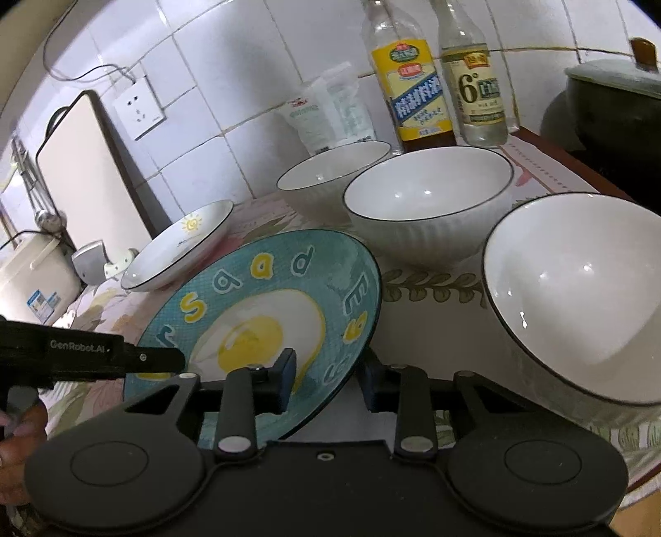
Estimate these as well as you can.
### Estimate how far the surface at (398,136) lies from the surface at (106,361) in the physical scene. (in centimetres) Round it.
41 cm

### How far away does the surface at (84,357) sit from the point where this was shot? (in centimetres) Round it.
13 cm

### the camera and the surface at (246,77) more than 24 cm apart? True or false?
true

